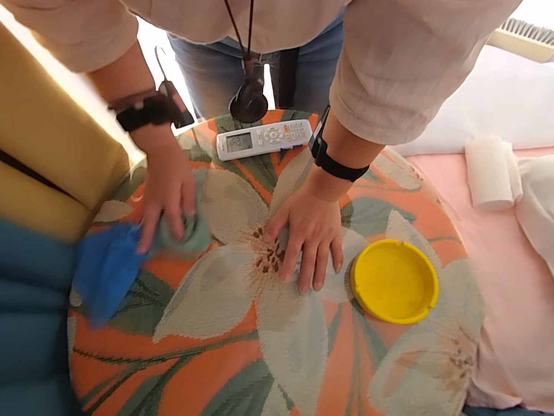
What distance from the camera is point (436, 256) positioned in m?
0.381

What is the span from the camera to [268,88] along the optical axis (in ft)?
2.019

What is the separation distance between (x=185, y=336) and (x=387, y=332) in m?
0.266

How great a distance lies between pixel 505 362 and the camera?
348 mm

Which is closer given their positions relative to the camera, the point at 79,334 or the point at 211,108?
the point at 79,334

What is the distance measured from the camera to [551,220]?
0.383 meters

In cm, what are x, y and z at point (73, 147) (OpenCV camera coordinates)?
(-26.8, -7.9, 34.4)

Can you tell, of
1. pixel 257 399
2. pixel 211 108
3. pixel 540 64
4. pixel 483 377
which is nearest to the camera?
pixel 257 399

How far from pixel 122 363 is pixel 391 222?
42.0cm

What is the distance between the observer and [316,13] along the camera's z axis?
0.648 feet

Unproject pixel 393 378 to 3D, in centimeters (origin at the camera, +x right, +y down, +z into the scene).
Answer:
(14.6, 21.2, 32.5)

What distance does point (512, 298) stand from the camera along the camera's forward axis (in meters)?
0.381

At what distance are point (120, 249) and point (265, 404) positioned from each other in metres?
0.278

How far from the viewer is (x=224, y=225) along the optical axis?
0.405 meters

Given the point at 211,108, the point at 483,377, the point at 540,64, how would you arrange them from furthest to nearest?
the point at 540,64 > the point at 211,108 > the point at 483,377

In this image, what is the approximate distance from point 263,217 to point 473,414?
0.380 m

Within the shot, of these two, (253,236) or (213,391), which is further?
(253,236)

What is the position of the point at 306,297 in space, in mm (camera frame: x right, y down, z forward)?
(41, 124, 362)

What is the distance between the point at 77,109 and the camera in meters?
0.334

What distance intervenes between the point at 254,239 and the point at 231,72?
1.101 ft

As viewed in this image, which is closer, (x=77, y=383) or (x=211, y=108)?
(x=77, y=383)

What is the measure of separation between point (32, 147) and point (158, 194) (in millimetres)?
139

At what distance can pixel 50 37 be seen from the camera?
10.52 inches
